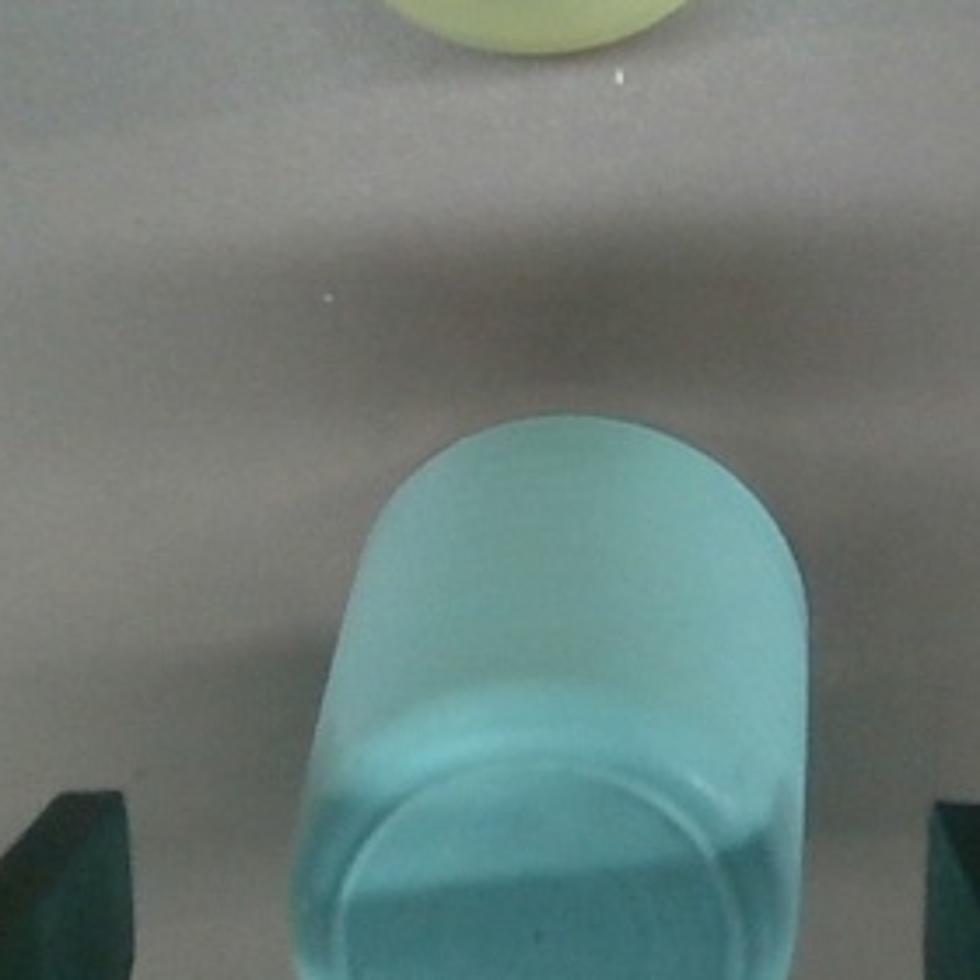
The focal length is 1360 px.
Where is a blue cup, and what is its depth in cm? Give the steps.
Pixel: (547, 841)
Opposite edges: (310, 768), (803, 789)
Apparent size = sqrt((803 - 310)^2 + (789 - 768)^2) = 493 px
True size: about 5.6 cm
Depth = focal length * true size / apparent size = 1360 * 5.6 / 493 = 15.4 cm
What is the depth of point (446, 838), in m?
0.142
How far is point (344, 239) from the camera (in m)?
0.214
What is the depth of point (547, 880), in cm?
14.3
